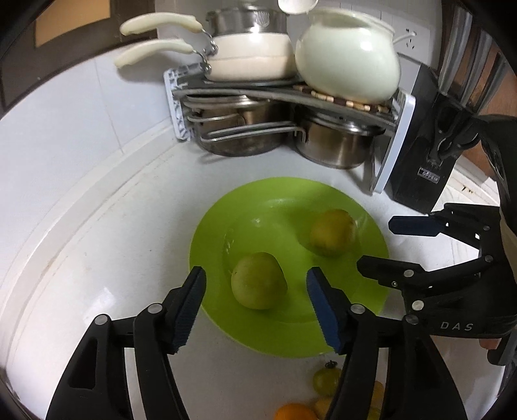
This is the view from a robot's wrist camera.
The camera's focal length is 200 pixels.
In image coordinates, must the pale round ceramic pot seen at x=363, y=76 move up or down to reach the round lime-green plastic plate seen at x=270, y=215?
down
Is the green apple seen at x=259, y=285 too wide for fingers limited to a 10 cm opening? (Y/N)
N
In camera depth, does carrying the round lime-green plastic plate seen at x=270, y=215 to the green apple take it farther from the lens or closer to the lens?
closer
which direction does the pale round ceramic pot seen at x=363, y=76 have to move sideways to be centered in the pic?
left
